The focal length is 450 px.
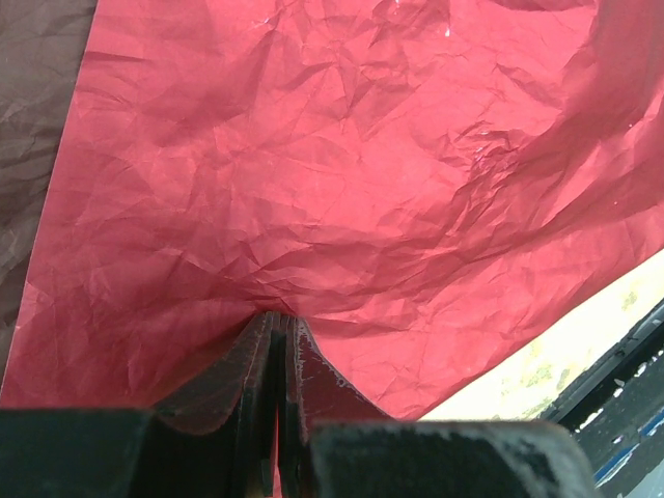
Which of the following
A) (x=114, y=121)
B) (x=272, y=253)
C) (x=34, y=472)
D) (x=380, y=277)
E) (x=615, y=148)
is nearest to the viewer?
(x=34, y=472)

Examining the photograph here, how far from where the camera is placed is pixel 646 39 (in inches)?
7.05

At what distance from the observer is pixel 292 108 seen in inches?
5.03

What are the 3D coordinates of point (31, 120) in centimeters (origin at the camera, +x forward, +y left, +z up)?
(9.8, 7.0, 3.0)

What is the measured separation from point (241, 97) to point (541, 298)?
158 millimetres

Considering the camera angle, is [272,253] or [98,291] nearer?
[98,291]

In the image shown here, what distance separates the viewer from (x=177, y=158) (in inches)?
4.59

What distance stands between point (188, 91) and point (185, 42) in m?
0.012

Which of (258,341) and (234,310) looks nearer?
(258,341)

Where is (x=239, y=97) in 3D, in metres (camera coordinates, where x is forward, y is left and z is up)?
(0.119, 0.025, 0.041)

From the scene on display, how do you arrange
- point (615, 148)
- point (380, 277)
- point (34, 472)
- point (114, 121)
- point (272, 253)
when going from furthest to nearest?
point (615, 148) → point (380, 277) → point (272, 253) → point (114, 121) → point (34, 472)

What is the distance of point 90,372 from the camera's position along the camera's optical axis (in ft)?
0.411

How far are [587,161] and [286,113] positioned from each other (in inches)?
5.14

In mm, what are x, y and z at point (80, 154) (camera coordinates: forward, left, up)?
(104, 61, 23)

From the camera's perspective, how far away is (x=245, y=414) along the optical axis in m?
0.069

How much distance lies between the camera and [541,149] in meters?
0.173

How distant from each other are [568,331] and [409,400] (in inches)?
4.21

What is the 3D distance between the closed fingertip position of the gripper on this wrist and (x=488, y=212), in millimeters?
88

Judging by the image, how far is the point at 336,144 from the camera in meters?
0.138

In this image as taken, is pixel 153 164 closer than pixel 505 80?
Yes

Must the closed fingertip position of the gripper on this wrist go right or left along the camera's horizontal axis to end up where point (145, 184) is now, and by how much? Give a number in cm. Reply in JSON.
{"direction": "left", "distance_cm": 3.2}

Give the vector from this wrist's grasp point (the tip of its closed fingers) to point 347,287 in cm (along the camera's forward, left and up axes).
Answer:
(0.7, -2.2, 1.2)

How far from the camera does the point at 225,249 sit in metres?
0.131

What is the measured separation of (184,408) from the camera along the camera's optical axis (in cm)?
7.1

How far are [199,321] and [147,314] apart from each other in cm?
1.6

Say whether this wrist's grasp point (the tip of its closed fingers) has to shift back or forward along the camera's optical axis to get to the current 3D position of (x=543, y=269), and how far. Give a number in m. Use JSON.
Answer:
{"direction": "forward", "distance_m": 0.052}

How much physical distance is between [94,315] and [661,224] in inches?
9.74
